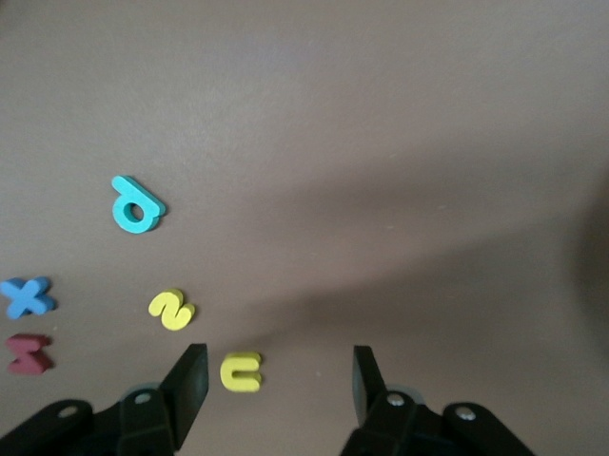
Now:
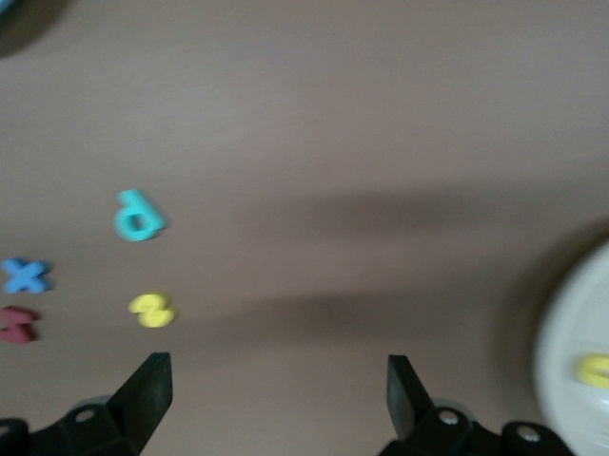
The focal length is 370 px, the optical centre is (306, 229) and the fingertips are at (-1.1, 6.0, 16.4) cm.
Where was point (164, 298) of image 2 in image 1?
[182, 294]
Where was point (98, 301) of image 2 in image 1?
[111, 311]
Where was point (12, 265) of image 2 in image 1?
[10, 287]
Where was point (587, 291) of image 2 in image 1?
out of view
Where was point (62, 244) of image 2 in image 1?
[59, 253]
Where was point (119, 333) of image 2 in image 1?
[141, 343]
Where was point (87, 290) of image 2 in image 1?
[96, 300]
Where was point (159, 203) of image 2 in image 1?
[157, 186]
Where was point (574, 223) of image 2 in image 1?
out of view
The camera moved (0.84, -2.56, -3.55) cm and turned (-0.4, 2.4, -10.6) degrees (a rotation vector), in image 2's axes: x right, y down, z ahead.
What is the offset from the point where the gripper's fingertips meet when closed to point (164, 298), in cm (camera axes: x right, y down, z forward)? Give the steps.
Same point in image 1: (182, 294)
Lens distortion: small
Without the rotation = (182, 294) rotated by (0.4, -2.4, 10.6) degrees = (155, 267)
Disparity in y = 267 - 298 = -31 px
Pixels from centre = 267 - 229 = 38 px
Depth = (focal length * move down - pixels from centre * move ahead) / disparity = (370 * (-2.56) - 38 * (-3.55)) / (-31) = (-947.2 - (-134.9)) / (-31) = -812.3 / (-31) = 26.2 cm
Right of the camera ~ -10.2 cm
Down from the camera ~ 5.0 cm
From the fingertips = (right, down, depth) - fingertips = (-10.2, 5.0, 26.2) - (-1.1, 6.0, 16.4) = (-9.1, -1.0, 9.8) cm
If I closed now, would that point be between the fingertips? no
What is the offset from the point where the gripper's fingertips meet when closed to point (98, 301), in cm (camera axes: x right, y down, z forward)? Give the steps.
Same point in image 1: (111, 311)
Lens distortion: small
Without the rotation = (111, 311) rotated by (0.4, -2.4, 10.6) degrees = (79, 271)
Disparity in y = 271 - 301 = -30 px
Pixels from centre = 271 - 229 = 42 px
Depth = (focal length * move down - pixels from centre * move ahead) / disparity = (370 * (-2.56) - 42 * (-3.55)) / (-30) = (-947.2 - (-149.1)) / (-30) = -798.1 / (-30) = 26.6 cm
Right of the camera ~ -15.2 cm
Down from the camera ~ 5.3 cm
From the fingertips = (right, down, depth) - fingertips = (-15.2, 5.3, 26.6) - (-1.1, 6.0, 16.4) = (-14.1, -0.7, 10.2) cm
If I closed now, would that point be between the fingertips? no
